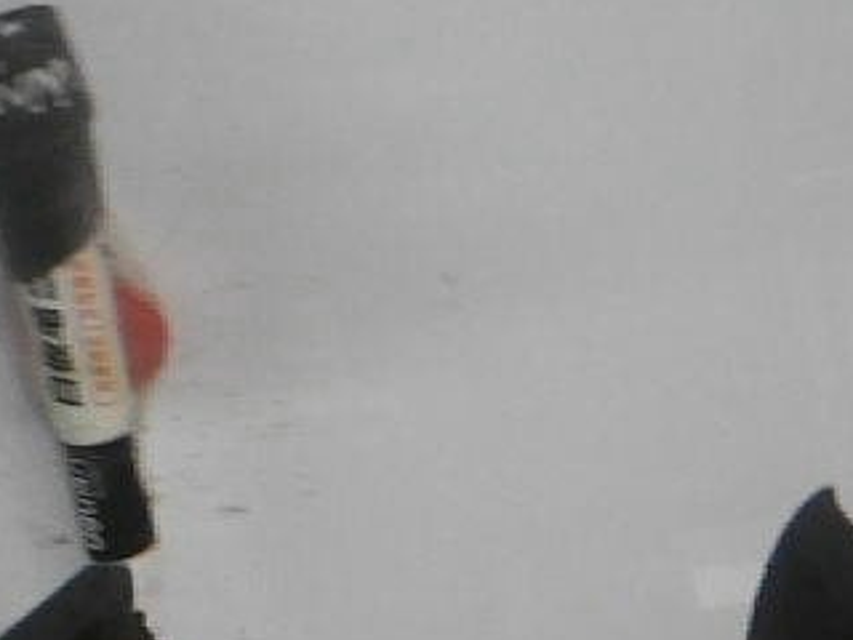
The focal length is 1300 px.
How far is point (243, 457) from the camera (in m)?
0.292
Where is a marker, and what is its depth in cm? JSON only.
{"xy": [27, 94], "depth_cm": 22.6}
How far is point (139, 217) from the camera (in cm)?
26.6
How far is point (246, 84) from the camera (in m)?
0.256
